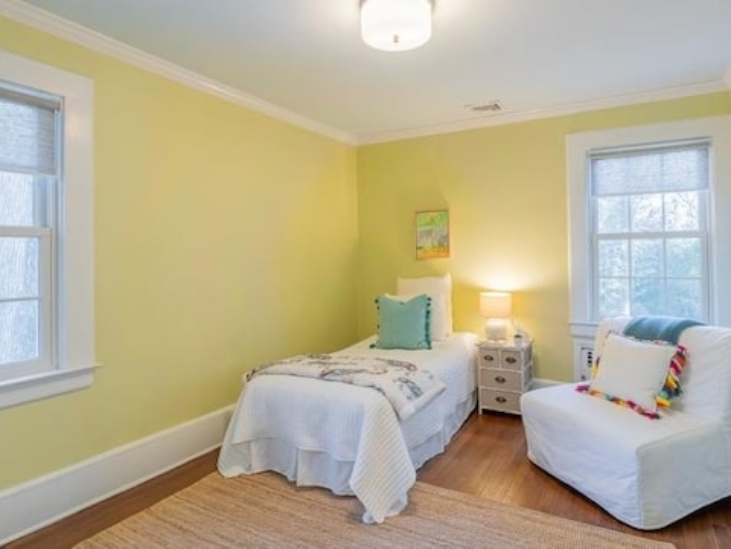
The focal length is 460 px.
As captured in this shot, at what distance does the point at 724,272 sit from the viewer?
3.03 m

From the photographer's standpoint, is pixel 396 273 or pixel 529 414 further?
pixel 396 273

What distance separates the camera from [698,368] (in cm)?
230

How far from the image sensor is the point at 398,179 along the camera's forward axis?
171 inches

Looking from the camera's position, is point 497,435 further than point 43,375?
Yes

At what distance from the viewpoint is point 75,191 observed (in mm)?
2435

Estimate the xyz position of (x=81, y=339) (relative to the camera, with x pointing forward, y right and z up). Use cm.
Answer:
(246, -146, -34)

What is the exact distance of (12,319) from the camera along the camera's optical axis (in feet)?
7.53

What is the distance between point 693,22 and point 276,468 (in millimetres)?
3315

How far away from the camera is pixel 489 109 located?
11.9 feet

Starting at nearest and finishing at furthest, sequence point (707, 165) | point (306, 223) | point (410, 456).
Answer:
point (410, 456)
point (707, 165)
point (306, 223)

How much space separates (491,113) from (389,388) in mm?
2504

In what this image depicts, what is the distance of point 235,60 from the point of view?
2787 mm

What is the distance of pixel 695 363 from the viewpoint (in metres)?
2.32

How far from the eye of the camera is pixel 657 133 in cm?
324

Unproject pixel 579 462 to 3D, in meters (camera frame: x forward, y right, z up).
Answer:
(2.29, 1.10, -0.97)

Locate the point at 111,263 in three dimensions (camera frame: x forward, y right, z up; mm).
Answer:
(2610, -1392, 63)

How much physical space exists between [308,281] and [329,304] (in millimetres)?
369

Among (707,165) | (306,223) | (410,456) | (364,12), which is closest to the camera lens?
(364,12)

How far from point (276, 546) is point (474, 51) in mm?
2742

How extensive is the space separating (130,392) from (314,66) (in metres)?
2.22

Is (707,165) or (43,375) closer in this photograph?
(43,375)

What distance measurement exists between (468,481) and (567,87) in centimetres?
271
